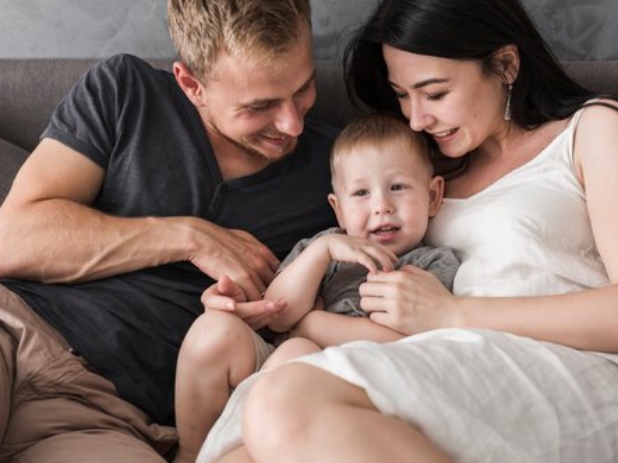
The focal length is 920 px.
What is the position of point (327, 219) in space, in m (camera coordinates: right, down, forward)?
(0.04, -0.02, 1.92)

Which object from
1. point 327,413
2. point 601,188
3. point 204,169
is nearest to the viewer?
point 327,413

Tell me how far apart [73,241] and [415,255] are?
0.64 meters

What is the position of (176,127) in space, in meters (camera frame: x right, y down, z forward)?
(-0.27, -0.21, 1.84)

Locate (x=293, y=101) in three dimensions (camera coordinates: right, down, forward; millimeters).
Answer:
(-29, -250, 1762)

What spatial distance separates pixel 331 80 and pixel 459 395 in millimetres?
1018

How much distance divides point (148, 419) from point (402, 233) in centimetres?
58

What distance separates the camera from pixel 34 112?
2.20 metres

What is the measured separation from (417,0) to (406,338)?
0.66m

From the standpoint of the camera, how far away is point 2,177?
2067 mm

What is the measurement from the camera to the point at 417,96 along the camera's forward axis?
1744 millimetres

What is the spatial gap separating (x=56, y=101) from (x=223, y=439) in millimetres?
1134

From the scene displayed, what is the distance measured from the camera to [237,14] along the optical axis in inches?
66.0

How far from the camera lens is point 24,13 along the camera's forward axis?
2322 mm

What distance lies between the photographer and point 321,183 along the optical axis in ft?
6.30

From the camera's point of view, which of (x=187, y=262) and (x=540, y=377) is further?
(x=187, y=262)

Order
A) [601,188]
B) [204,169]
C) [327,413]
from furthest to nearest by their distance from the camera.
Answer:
[204,169]
[601,188]
[327,413]

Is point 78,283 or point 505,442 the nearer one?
point 505,442

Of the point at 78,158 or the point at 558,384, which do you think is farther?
the point at 78,158

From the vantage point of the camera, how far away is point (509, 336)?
147 cm

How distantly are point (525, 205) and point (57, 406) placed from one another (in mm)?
881

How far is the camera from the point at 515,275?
160 centimetres

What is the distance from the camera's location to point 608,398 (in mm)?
1449
